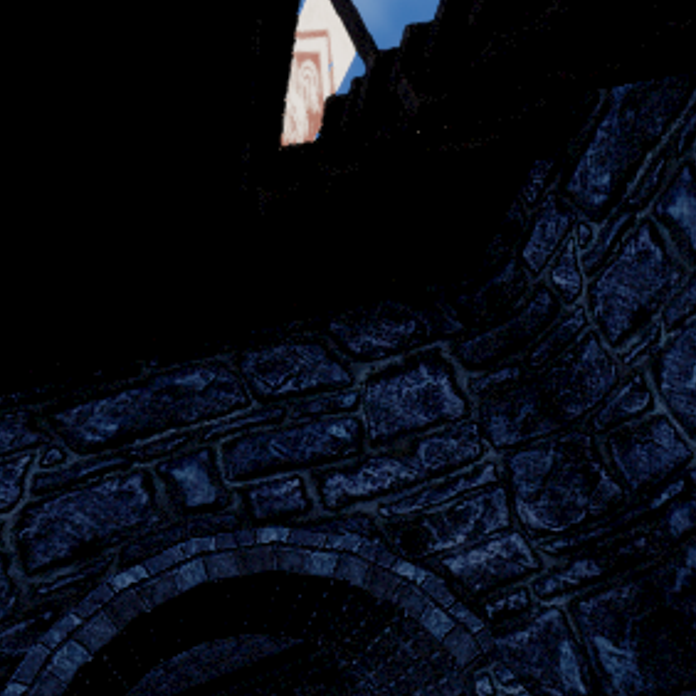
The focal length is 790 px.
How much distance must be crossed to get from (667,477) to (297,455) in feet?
8.18

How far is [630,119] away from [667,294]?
1.05 metres

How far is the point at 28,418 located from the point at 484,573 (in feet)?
10.8

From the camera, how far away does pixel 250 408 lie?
565 centimetres

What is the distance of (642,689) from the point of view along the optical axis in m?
5.10

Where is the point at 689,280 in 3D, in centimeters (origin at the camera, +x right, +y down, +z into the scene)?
(197, -37, 458)

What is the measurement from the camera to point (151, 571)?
15.9 ft

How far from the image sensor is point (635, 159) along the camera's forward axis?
4773 mm

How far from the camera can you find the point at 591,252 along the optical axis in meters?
5.33

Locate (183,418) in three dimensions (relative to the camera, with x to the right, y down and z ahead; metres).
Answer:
(-1.15, 0.52, 5.52)

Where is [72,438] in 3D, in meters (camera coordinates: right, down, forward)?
(-1.85, 0.63, 5.30)

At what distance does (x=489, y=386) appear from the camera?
611cm

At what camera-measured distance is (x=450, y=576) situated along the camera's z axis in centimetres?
527

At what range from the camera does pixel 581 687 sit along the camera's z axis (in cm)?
503

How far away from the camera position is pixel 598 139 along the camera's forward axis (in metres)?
5.03

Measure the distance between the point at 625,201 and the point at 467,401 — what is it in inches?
73.5
